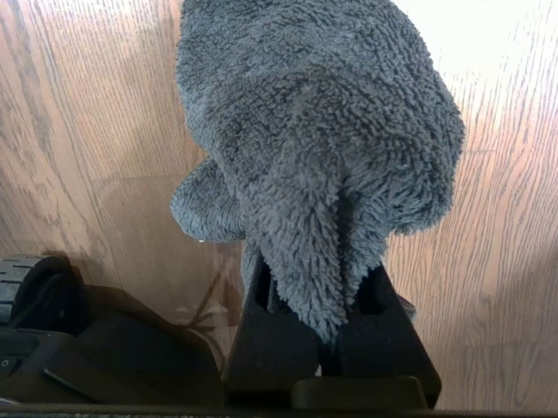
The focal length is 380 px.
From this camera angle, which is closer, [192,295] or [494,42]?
[494,42]

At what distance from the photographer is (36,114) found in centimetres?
45.0

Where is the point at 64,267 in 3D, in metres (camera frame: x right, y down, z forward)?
(-0.295, 0.080, 0.515)

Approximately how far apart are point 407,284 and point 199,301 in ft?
1.011

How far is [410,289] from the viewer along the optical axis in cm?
55.8

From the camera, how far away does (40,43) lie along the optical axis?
41.7 cm

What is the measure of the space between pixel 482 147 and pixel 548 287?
263 millimetres

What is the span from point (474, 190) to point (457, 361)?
30.5 centimetres

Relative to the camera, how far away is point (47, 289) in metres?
0.470

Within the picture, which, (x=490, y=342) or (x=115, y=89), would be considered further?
(x=490, y=342)

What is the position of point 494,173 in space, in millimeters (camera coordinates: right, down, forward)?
(281, -46, 486)

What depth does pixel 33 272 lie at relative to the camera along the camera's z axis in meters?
0.454

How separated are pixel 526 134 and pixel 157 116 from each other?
45.5 centimetres

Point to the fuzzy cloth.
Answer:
[313, 127]

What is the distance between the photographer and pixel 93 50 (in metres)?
0.418

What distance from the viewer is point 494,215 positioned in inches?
20.14

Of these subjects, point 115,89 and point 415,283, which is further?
point 415,283

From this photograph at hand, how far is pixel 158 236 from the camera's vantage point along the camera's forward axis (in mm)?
511
